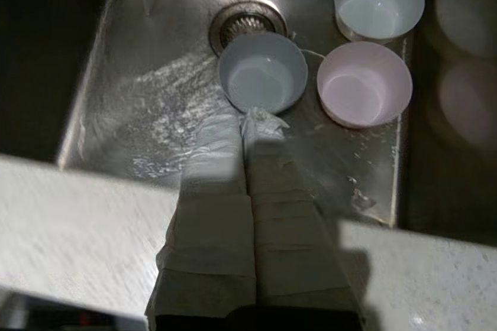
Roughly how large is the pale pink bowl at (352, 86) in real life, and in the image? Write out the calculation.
Actual span: about 12.1 cm
Edges: (319, 94), (409, 73)
Apparent span = sqrt((409 - 319)^2 + (94 - 73)^2) = 92 px
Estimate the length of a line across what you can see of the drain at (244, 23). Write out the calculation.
Actual span: about 11.4 cm
Edges: (208, 35), (278, 14)
Apparent span = sqrt((278 - 208)^2 + (35 - 14)^2) = 73 px
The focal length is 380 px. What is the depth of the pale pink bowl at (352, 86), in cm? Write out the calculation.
Depth = focal length * actual span / apparent span = 380 * 12.1 / 92 = 50.0 cm
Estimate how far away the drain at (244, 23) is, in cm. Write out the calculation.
Depth = focal length * actual span / apparent span = 380 * 11.4 / 73 = 59.3 cm
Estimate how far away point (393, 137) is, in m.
0.539
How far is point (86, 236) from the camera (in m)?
0.298
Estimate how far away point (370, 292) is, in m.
0.276
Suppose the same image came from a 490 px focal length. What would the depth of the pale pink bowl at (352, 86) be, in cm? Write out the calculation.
Depth = focal length * actual span / apparent span = 490 * 12.1 / 92 = 64.4 cm
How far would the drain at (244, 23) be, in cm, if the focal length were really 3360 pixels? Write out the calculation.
Depth = focal length * actual span / apparent span = 3360 * 11.4 / 73 = 524.7 cm
